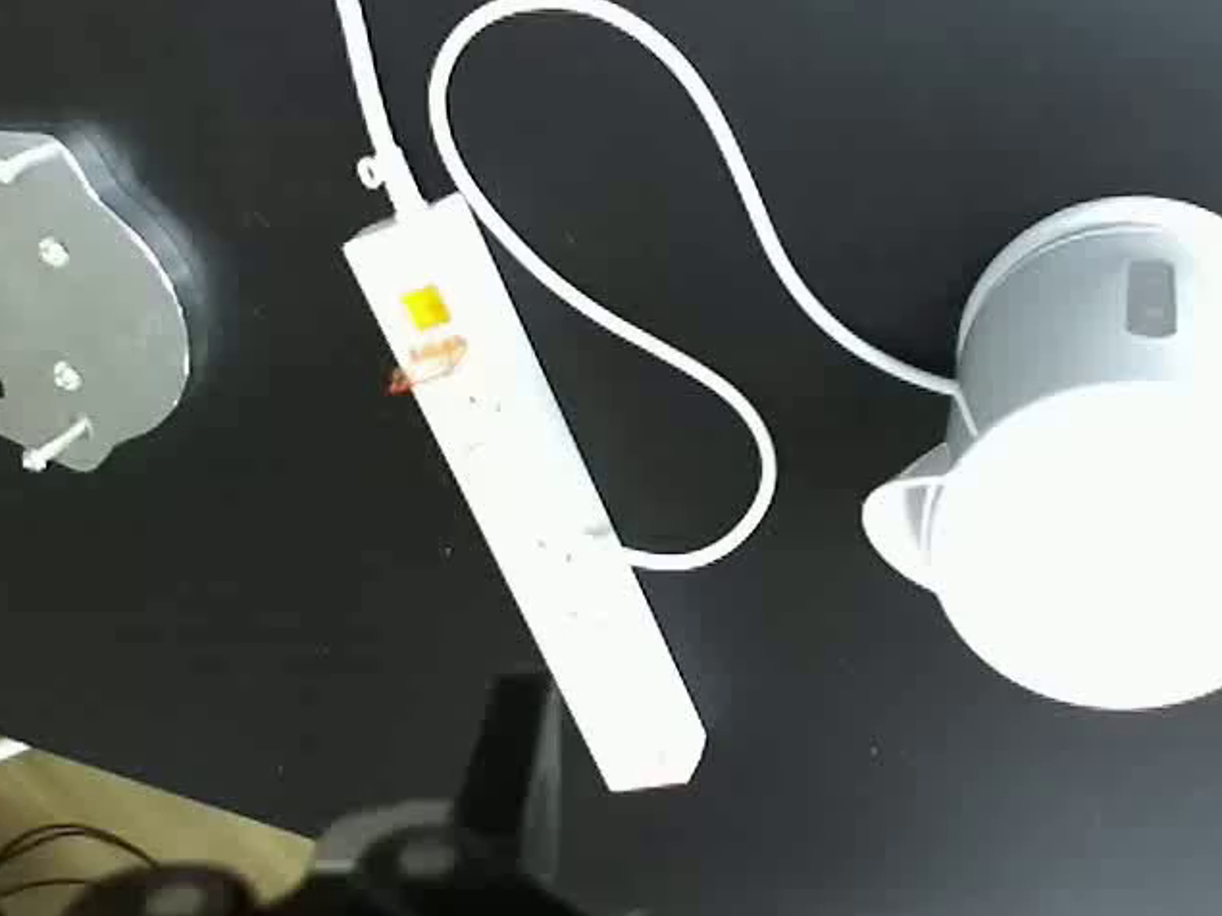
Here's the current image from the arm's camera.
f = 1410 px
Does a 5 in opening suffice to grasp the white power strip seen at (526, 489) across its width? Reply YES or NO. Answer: YES
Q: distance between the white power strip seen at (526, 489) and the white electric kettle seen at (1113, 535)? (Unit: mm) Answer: About 320 mm, straight-line.
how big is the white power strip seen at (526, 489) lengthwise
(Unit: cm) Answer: It measures roughly 32.9 cm.
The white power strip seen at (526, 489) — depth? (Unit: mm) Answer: Looks like 693 mm.
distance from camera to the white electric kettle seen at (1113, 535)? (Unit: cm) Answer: 45.8 cm, roughly.
